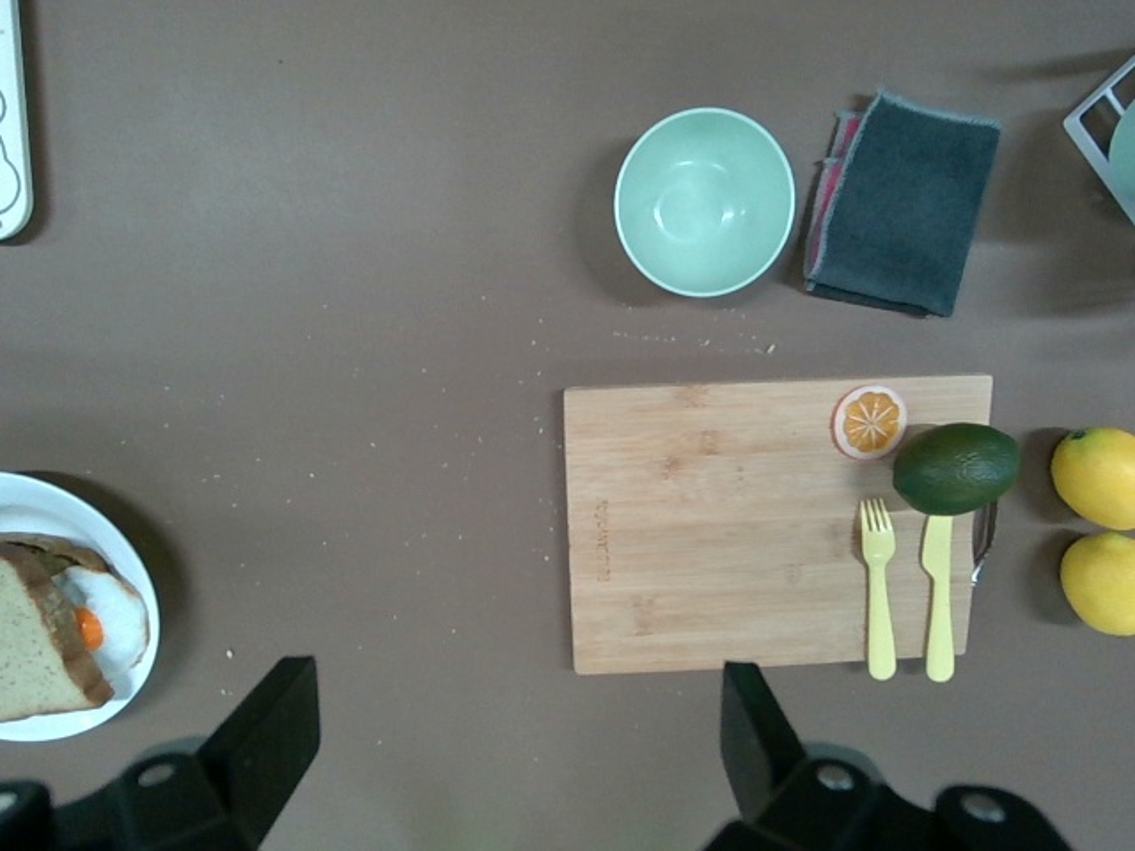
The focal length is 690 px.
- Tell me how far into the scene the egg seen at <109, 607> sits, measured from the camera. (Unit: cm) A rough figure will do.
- 52 cm
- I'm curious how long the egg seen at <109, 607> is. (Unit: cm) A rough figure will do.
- 8 cm
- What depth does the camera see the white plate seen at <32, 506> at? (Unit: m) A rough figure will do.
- 0.52 m
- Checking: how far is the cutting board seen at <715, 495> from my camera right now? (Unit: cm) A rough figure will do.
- 53 cm
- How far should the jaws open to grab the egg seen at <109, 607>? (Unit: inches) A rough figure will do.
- 2 in
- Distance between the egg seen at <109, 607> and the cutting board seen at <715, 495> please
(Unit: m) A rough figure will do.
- 0.47 m
